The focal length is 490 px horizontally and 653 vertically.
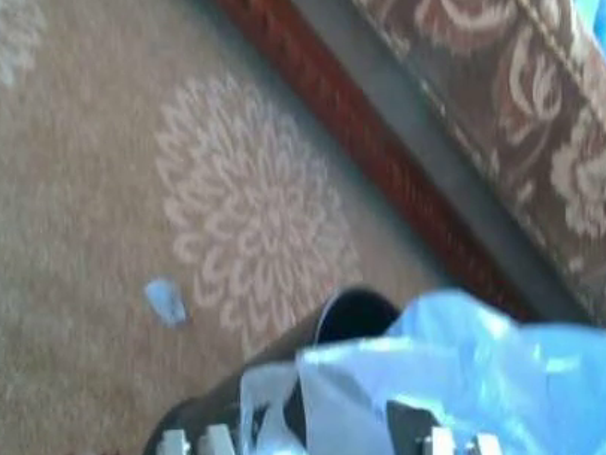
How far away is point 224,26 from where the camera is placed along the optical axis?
0.924 m

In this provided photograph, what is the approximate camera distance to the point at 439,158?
929 millimetres

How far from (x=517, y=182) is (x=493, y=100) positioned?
0.131m

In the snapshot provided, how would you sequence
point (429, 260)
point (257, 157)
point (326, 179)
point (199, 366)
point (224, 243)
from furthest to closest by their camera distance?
point (429, 260) → point (326, 179) → point (257, 157) → point (224, 243) → point (199, 366)

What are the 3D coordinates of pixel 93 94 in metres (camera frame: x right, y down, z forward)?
(-0.281, -0.133, 0.654)

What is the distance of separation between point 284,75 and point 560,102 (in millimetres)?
449

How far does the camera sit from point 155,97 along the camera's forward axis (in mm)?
733

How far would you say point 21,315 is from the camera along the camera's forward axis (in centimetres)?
48.4

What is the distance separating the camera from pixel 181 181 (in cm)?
70.7

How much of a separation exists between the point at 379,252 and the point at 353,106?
266mm

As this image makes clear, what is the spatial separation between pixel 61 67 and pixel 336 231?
51.8 cm

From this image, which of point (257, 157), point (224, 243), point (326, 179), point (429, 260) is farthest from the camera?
point (429, 260)

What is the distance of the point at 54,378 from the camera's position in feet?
1.583

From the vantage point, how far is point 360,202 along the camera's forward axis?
41.52 inches

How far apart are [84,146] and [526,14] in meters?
0.625

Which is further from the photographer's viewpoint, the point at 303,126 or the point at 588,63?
the point at 303,126

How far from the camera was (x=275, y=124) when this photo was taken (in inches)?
36.68

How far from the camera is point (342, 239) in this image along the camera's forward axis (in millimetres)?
951

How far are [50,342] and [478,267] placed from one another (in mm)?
862

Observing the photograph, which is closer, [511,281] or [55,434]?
[55,434]

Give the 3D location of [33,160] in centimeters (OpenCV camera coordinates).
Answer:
(-31.1, -5.8, 55.8)

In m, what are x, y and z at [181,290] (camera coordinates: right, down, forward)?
(-0.161, 0.062, 0.636)
